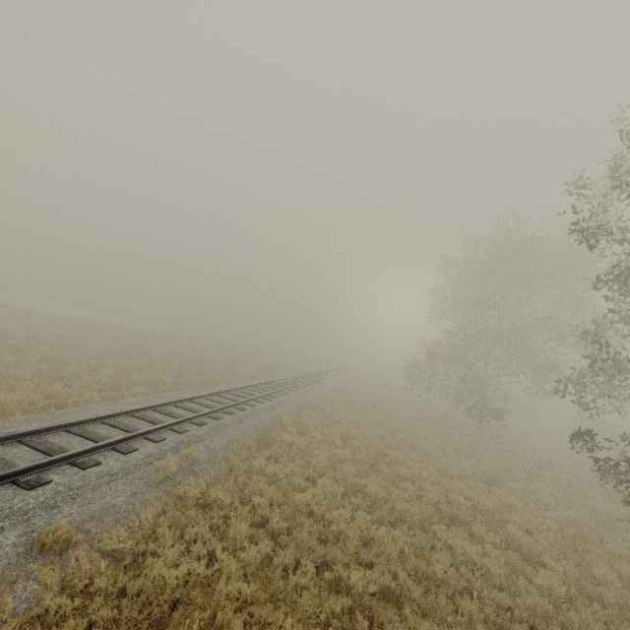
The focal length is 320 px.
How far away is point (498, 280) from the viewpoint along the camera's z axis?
23.6m

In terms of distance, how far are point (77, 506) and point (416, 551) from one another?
7236 mm

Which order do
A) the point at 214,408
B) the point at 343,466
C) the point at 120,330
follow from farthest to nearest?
the point at 120,330 → the point at 214,408 → the point at 343,466

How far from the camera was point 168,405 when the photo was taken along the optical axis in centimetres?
1219

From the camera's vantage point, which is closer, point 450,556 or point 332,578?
point 332,578

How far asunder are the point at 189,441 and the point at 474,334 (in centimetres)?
2198

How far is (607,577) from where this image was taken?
305 inches

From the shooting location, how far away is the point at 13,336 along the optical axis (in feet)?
64.1

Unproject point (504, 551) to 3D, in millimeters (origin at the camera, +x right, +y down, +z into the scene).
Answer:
(5292, 6611, 8797)

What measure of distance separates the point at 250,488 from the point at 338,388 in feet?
74.3

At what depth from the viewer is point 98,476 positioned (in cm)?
674

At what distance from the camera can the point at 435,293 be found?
2656cm

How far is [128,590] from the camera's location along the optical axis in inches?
182

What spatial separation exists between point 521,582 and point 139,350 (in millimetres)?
25605

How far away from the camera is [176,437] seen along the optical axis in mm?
9562

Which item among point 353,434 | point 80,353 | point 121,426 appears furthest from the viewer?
point 80,353

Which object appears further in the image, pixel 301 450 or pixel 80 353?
pixel 80 353

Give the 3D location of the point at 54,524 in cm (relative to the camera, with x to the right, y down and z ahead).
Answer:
(-438, 352, 530)

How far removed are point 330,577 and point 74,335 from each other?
91.8 feet

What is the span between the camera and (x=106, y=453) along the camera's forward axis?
7.68 m

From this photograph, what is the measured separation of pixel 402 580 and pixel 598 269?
1095 inches

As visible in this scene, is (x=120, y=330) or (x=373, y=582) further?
(x=120, y=330)

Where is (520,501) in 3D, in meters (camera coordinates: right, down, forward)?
(7.28, 6.62, 11.18)
